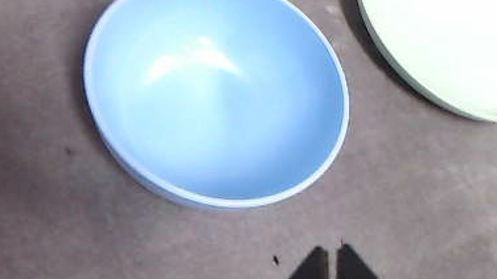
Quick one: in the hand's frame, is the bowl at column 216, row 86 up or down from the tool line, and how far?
3.6 cm down
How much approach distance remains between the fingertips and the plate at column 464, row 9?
38.9 cm
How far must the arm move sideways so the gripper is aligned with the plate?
10.6 cm to the right
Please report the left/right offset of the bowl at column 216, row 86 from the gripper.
7.1 cm to the left
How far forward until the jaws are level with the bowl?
23.8 cm
